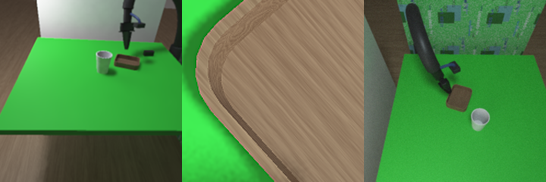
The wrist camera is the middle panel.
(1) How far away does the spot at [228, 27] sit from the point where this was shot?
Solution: It's 179 mm away.
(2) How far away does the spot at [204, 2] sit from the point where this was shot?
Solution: It's 211 mm away.
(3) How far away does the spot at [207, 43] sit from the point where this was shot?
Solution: It's 179 mm away.
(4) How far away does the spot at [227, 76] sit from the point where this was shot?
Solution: It's 205 mm away.
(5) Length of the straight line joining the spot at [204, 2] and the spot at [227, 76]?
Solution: I'd say 32 mm.
